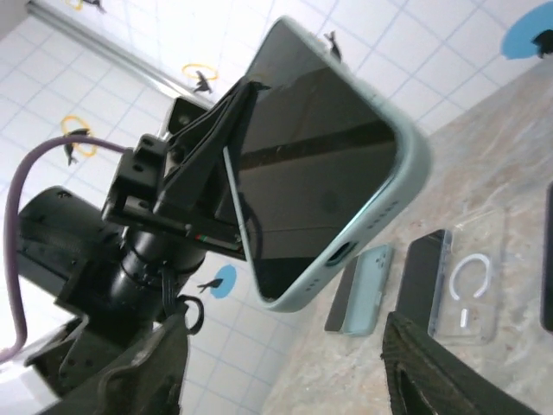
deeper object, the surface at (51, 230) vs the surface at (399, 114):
the surface at (51, 230)
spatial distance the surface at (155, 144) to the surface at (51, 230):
9.6 cm
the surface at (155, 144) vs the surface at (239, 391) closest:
the surface at (155, 144)
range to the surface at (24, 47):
81.4 cm
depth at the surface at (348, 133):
10.0 cm
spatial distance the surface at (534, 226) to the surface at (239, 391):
67.5 cm
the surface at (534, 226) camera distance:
31.7 cm
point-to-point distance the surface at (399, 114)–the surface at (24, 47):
104.2 cm
